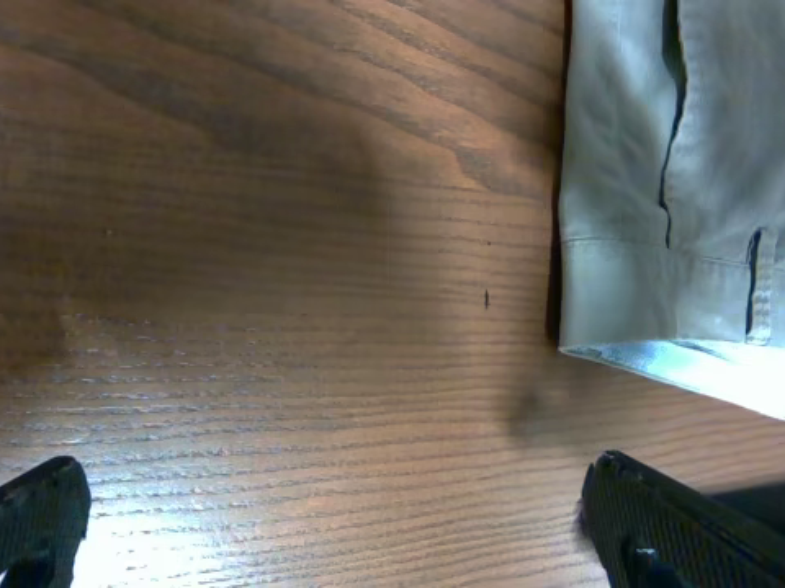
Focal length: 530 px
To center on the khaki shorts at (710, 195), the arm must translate right.
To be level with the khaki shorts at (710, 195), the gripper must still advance 14.7 cm.
